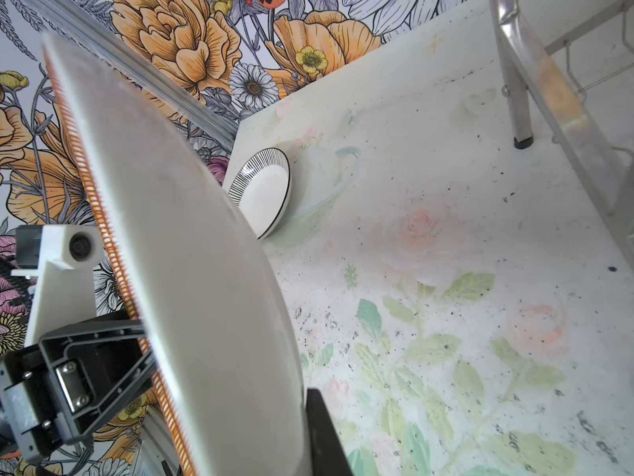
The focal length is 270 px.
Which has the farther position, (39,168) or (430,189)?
(39,168)

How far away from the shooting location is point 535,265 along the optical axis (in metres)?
0.273

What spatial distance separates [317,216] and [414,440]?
1.028 feet

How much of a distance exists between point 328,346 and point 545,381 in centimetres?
22.3

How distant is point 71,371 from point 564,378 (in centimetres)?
37.1

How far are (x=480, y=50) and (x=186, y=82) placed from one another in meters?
0.630

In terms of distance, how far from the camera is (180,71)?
63.6cm

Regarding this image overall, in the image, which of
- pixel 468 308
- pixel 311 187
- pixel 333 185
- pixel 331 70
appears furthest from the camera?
pixel 331 70

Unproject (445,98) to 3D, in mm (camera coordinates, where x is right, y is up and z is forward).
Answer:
(172, 176, 390)

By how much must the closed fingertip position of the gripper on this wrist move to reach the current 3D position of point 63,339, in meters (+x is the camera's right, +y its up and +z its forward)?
(-0.152, -0.005, 0.061)

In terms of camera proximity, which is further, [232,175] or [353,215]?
[232,175]

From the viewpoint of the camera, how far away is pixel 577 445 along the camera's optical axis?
0.722 feet

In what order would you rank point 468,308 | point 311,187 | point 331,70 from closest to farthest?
point 468,308 < point 311,187 < point 331,70

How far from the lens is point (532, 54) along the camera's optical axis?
0.188m

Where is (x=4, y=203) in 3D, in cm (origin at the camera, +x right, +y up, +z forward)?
(-57.8, 6.2, 44.0)

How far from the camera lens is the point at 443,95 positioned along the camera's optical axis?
39.4 centimetres

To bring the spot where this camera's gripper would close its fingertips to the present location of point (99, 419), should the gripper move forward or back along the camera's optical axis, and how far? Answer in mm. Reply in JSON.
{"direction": "forward", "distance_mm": 57}

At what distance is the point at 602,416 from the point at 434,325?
0.129 m

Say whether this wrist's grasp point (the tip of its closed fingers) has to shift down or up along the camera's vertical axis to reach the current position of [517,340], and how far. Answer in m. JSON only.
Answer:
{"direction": "down", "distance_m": 0.034}

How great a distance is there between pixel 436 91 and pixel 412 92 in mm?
37

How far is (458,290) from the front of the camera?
30.3 centimetres

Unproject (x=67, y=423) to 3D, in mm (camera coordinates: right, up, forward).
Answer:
(-154, -107, 144)

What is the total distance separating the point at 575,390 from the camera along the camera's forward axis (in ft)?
0.758

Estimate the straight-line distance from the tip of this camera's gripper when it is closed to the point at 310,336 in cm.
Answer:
31.6

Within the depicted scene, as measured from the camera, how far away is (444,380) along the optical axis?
282 mm

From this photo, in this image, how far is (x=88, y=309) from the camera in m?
0.200

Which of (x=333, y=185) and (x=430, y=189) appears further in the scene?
(x=333, y=185)
